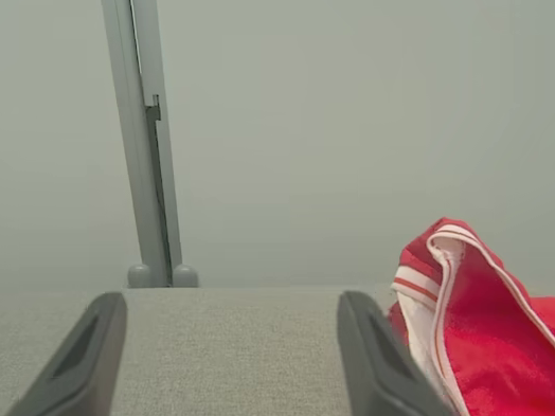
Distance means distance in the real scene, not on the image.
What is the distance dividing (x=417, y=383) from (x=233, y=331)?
342mm

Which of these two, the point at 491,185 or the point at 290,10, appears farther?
the point at 491,185

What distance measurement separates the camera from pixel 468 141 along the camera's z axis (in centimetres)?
75.5

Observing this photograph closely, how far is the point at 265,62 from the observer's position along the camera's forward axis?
720 millimetres

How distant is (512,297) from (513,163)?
520 millimetres

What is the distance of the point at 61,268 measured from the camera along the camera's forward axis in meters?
0.832

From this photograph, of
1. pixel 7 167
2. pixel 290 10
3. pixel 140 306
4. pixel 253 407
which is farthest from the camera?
pixel 7 167

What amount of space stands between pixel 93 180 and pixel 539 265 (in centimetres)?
68.5

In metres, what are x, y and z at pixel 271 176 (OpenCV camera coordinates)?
(-0.012, -0.046, 0.773)

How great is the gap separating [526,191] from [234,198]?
1.359 feet

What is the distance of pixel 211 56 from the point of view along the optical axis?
0.716 meters

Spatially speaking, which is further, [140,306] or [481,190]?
[481,190]

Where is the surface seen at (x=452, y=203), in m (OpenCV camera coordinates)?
(0.248, -0.004, 0.785)

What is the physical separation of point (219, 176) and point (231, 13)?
8.62 inches

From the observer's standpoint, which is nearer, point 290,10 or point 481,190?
point 290,10

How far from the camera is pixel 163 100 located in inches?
29.04

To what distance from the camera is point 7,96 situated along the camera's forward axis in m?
0.736

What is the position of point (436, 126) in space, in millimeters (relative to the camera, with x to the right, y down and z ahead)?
(212, -109, 749)

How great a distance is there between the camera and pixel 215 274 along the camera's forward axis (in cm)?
83.2

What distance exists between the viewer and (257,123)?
74.7 centimetres

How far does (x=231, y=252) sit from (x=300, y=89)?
0.870ft

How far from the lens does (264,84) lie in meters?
0.729

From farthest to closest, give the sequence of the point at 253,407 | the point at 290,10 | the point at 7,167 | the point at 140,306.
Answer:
the point at 7,167, the point at 290,10, the point at 140,306, the point at 253,407
